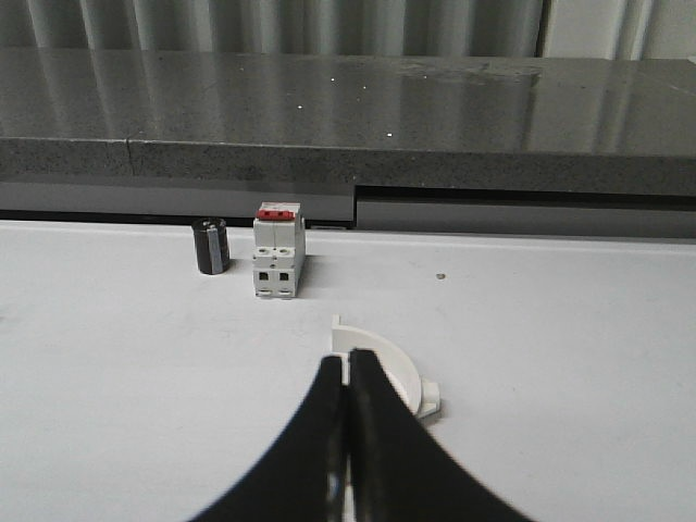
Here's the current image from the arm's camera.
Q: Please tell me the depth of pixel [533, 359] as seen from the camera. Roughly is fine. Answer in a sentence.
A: Pixel [533, 359] has a depth from the camera of 39 cm.
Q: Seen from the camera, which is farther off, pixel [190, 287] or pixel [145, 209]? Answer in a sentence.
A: Given pixel [190, 287] and pixel [145, 209], the farther one from the lens is pixel [145, 209].
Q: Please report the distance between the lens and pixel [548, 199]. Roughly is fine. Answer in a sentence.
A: In camera coordinates, pixel [548, 199] has a depth of 56 cm.
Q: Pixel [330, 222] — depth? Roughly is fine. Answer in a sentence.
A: From the lens, pixel [330, 222] is about 58 cm away.
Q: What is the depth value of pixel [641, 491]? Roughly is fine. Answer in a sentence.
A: Pixel [641, 491] has a depth from the camera of 30 cm.
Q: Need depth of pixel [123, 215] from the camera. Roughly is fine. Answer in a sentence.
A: The scene depth at pixel [123, 215] is 60 cm.
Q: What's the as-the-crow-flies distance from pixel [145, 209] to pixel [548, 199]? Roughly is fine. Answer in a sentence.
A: The actual distance between pixel [145, 209] and pixel [548, 199] is close to 43 cm.
